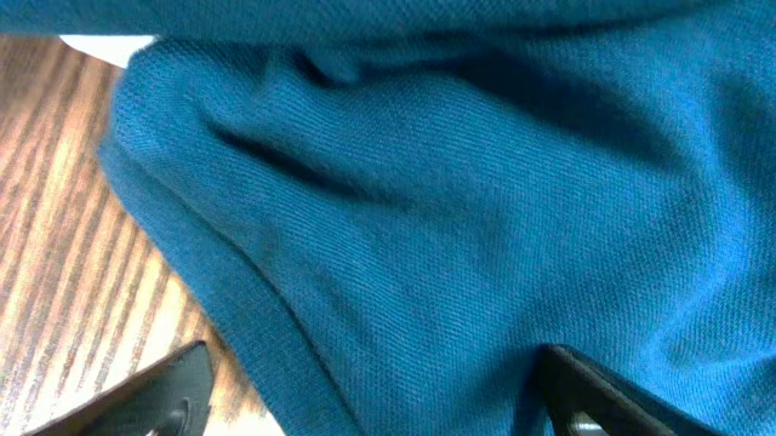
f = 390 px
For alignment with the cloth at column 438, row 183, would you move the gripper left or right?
Right
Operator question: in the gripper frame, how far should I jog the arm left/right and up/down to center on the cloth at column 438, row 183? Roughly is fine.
Right: 1 cm, then up: 4 cm
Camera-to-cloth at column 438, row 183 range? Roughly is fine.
About 9 cm
